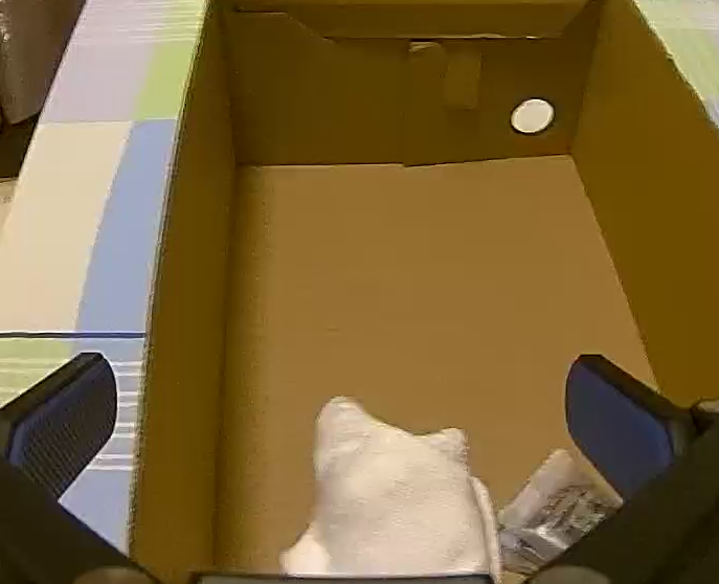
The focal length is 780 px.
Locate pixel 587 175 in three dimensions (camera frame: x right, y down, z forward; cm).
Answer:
(13.4, -6.6, 44.1)

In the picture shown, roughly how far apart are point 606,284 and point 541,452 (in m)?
0.110

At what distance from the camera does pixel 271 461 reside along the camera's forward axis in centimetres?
33.8

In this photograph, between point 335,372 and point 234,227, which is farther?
point 234,227

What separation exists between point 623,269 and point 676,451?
1.049 ft

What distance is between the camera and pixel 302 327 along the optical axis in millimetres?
385

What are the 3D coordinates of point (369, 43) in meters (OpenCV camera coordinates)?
(0.006, -0.131, 0.398)

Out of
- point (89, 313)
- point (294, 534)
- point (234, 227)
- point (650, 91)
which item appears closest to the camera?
point (294, 534)

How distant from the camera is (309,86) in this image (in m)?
0.418

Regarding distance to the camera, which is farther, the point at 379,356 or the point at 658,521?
the point at 379,356

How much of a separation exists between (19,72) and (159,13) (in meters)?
1.186

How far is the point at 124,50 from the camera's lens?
1.768ft

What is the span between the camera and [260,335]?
1.248 feet

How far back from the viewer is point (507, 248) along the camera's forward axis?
0.421 meters

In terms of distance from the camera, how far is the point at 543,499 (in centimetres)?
30.2

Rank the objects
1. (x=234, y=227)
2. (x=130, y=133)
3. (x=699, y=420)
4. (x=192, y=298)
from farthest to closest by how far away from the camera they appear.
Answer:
(x=130, y=133) > (x=234, y=227) > (x=192, y=298) > (x=699, y=420)

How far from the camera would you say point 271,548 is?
0.313 m

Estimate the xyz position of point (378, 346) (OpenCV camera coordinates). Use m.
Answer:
(0.009, 0.027, 0.380)

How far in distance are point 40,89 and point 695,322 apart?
1.623 m

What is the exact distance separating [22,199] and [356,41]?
0.731ft

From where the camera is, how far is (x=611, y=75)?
39.0cm

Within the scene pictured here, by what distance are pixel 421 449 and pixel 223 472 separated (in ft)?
0.319

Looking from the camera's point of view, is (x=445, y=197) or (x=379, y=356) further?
(x=445, y=197)
